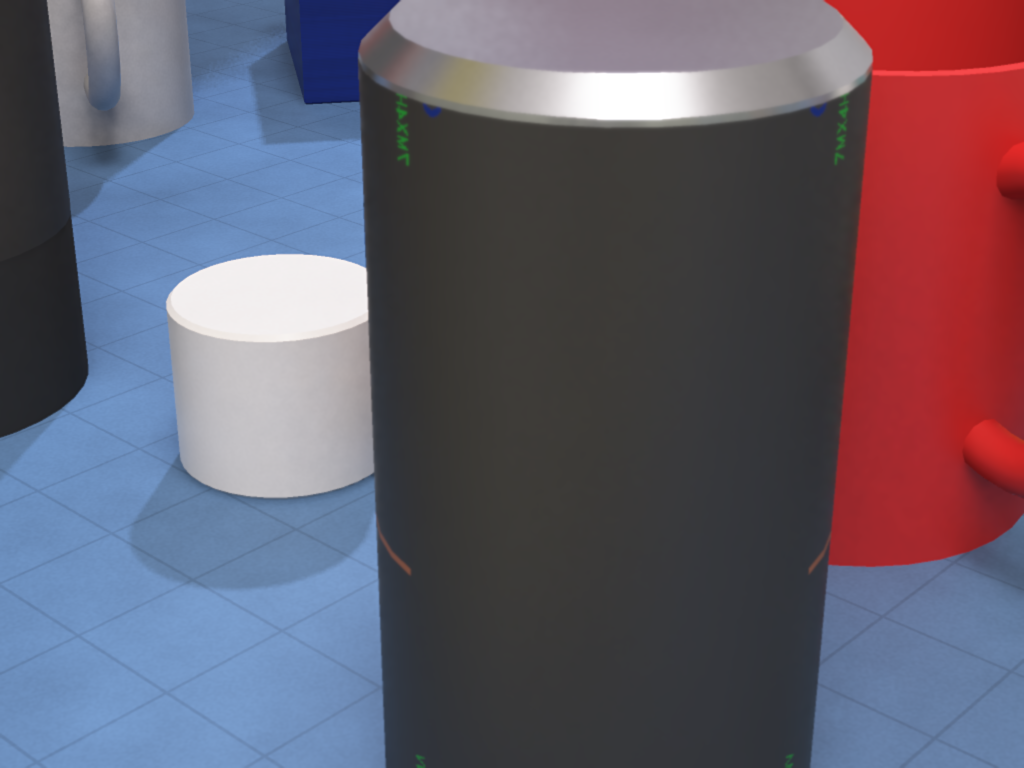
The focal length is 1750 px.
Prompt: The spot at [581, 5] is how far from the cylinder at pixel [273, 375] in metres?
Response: 0.14 m

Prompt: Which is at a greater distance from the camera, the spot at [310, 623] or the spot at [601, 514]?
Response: The spot at [310, 623]

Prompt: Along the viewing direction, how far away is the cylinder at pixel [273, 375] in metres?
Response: 0.35 m

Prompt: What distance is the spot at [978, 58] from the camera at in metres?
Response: 0.36 m

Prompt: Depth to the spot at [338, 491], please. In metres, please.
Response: 0.36 m

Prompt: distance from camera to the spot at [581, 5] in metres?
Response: 0.23 m

